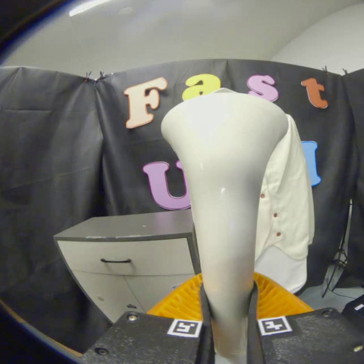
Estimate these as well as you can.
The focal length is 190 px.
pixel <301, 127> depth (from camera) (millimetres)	893
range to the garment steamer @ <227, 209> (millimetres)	94
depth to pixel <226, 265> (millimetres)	91
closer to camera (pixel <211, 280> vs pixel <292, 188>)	pixel <211, 280>
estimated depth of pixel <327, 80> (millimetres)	843
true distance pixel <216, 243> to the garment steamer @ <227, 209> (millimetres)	22
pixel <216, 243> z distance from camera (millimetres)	94
